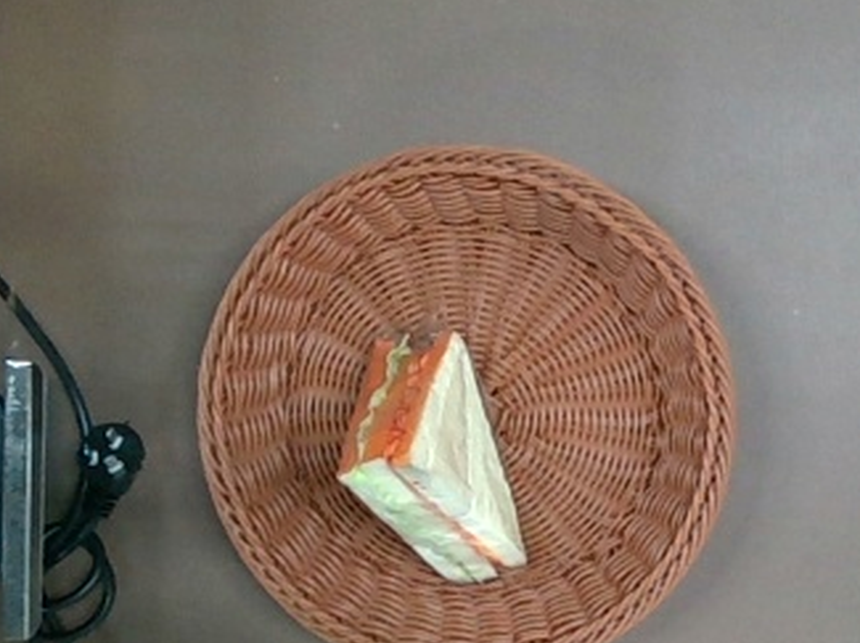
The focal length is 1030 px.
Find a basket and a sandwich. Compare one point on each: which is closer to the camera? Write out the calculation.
Basket: at (580, 316), depth: about 58.6 cm
Sandwich: at (422, 464), depth: about 48.7 cm
Comparison: 48.7 < 58.6
Answer: sandwich
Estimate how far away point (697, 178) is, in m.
0.590
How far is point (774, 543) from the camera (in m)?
0.625
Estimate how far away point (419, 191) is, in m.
0.552
